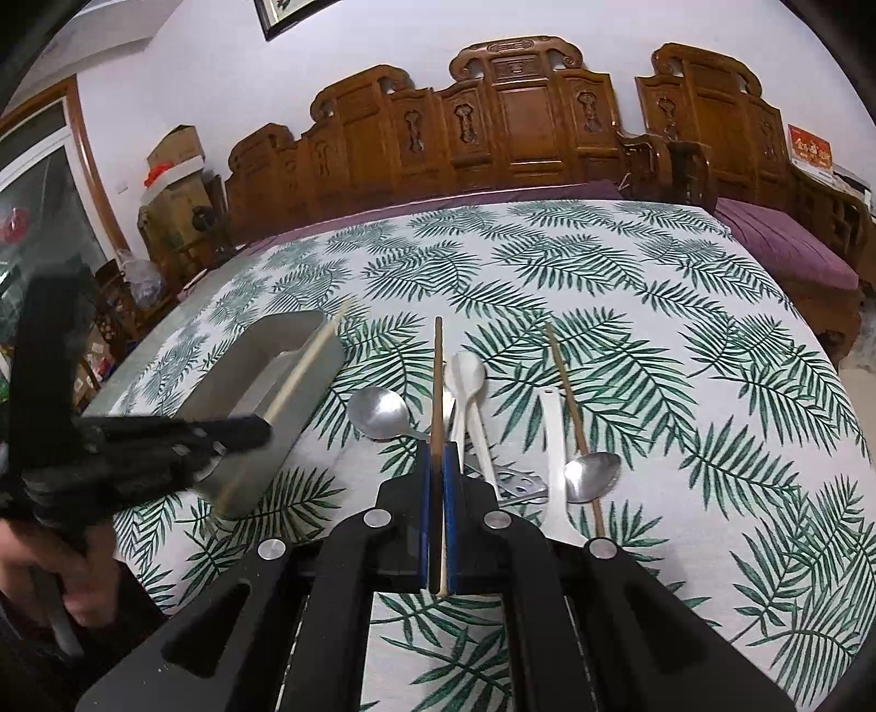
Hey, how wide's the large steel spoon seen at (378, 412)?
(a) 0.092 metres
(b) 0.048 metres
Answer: b
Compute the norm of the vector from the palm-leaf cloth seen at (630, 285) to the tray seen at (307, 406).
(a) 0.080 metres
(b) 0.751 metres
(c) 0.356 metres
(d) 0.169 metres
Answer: c
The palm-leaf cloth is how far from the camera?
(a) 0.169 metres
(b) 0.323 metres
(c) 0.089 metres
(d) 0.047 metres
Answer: b
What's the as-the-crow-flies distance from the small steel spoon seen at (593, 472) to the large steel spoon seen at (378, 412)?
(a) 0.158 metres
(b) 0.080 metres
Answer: a
